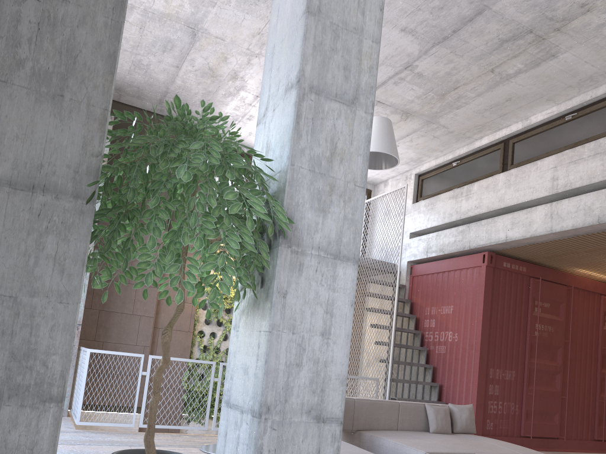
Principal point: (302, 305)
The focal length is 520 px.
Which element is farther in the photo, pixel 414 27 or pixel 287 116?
pixel 414 27

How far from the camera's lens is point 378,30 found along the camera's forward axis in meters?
2.51

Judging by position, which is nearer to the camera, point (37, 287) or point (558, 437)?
point (37, 287)

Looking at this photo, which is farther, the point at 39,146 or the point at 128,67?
the point at 128,67

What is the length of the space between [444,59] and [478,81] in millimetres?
715

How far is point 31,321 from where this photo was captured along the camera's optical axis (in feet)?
5.82

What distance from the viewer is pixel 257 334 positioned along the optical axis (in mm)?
2283

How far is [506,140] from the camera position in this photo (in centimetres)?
823

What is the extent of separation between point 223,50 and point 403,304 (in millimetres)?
5332

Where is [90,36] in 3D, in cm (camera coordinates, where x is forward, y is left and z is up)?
(191, 78, 99)

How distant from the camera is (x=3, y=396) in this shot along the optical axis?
173cm

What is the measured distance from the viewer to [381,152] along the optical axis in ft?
15.0

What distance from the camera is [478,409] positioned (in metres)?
8.01

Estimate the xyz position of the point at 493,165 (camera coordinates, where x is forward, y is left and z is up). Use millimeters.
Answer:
(8409, -3092, 2269)

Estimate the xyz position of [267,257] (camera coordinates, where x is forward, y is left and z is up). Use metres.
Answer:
(2.19, 0.15, 0.20)

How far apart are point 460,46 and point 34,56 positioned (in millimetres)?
5777

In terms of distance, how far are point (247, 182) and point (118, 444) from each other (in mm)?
4589

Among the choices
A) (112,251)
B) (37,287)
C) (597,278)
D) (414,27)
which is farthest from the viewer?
(597,278)

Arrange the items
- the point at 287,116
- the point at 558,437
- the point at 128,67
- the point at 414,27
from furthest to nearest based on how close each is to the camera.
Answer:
the point at 558,437
the point at 128,67
the point at 414,27
the point at 287,116

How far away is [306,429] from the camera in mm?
2226

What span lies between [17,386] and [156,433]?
5342mm

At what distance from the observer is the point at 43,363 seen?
1.78m

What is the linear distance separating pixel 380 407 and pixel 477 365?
2851 millimetres
